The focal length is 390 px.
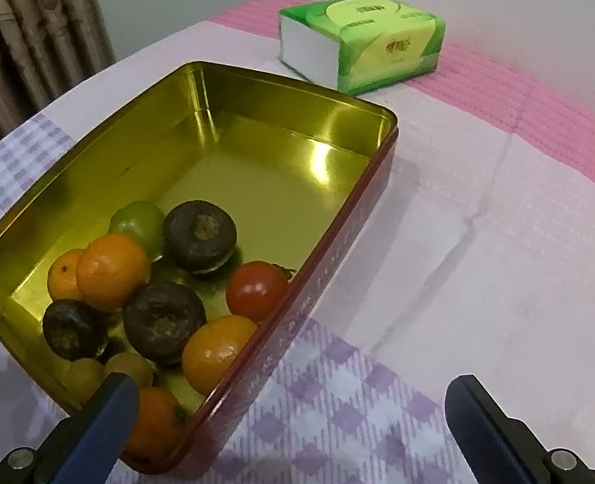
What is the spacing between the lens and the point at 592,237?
235 millimetres

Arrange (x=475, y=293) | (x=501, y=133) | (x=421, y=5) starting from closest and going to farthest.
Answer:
(x=475, y=293) < (x=501, y=133) < (x=421, y=5)

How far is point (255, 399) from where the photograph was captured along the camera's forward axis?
0.176 metres

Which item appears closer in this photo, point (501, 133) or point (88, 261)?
point (88, 261)

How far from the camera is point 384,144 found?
0.213 m

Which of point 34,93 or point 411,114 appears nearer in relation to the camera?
point 411,114

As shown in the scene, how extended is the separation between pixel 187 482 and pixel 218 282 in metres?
0.110

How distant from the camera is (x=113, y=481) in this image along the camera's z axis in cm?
14.7

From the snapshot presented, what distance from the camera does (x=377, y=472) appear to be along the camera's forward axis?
153 mm

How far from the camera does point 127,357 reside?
0.165 metres

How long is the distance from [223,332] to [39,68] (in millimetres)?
1093

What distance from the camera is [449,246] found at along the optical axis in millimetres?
230

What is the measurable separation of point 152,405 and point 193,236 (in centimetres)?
9.1

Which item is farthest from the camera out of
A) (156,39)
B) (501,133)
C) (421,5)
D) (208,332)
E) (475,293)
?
(156,39)

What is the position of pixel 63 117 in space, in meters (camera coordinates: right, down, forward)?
(-0.239, -0.133, 0.332)

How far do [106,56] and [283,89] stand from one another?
3.364 ft

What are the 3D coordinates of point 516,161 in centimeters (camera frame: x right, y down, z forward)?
(18.3, -7.0, 28.2)

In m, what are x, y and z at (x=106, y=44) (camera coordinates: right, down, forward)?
(-0.570, -0.609, 0.957)

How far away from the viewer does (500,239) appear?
0.766ft

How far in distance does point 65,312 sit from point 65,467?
12.9 centimetres

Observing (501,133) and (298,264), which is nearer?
(298,264)

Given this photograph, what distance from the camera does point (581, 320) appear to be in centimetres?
19.5

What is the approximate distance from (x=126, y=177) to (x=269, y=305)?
6.43 inches
